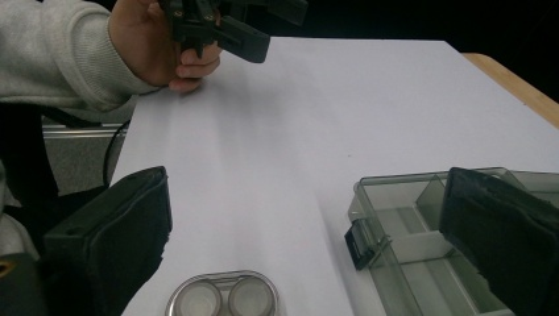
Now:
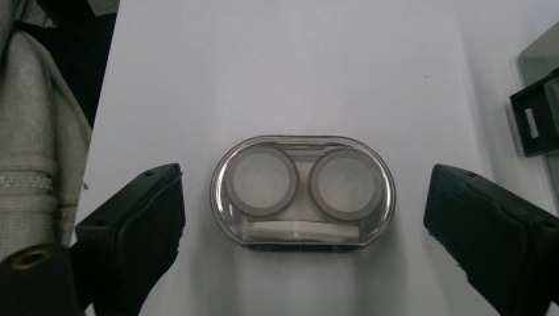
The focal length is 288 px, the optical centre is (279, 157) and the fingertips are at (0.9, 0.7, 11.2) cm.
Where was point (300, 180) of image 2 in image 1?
[223, 302]
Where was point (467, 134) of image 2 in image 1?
[326, 260]
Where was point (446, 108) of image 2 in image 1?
[312, 245]
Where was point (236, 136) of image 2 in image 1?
[183, 277]
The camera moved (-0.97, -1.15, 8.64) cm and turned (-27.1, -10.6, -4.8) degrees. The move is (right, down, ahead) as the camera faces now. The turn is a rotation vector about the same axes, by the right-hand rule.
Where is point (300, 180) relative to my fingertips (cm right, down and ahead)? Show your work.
Same point in image 1: (223, 302)
Lens distortion: small
Corrected for the turn = (223, 302) rotated by (27.1, 10.6, 4.8) degrees = (276, 151)
Parallax in y = 151 - 180 = -29 px
Pixels from centre = 151 - 157 = -6 px
Depth = (focal length × move down - pixels from centre × move ahead) / parallax = (288 × (-1.15) - (-6) × 8.64) / (-29) = (-331.2 - (-51.84)) / (-29) = -279.36 / (-29) = 9.6 cm
Right of the camera = (x - centre x) × depth / focal length = (300 - 279) × 9.6 / 288 = 0.7 cm
Down from the camera = (y - centre y) × depth / focal length = (180 - 157) × 9.6 / 288 = 0.8 cm
Offset = (right, down, depth) - fingertips = (0.7, 0.8, 9.6) - (0.9, 0.7, 11.2) = (-0.2, 0.1, -1.6) cm
Would the fingertips close on that exact spot? yes
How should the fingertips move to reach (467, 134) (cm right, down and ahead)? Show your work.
Same point in image 1: (326, 260)
Lens distortion: small
Corrected for the turn = (326, 260) rotated by (27.1, 10.6, 4.8) degrees = (377, 126)
Parallax in x = 377 - 467 = -90 px
Pixels from centre = 377 - 279 = 98 px
Depth = (focal length × move right - pixels from centre × move ahead) / parallax = (288 × (-0.97) - 98 × 8.64) / (-90) = (-279.36 - 846.72) / (-90) = -1126.08 / (-90) = 12.5 cm
Right of the camera = (x - centre x) × depth / focal length = (467 - 279) × 12.5 / 288 = 8.2 cm
Down from the camera = (y - centre y) × depth / focal length = (134 - 157) × 12.5 / 288 = -1.0 cm
Offset = (right, down, depth) - fingertips = (8.2, -1.0, 12.5) - (0.9, 0.7, 11.2) = (7.3, -1.7, 1.3) cm
Would the fingertips close on that exact spot? no
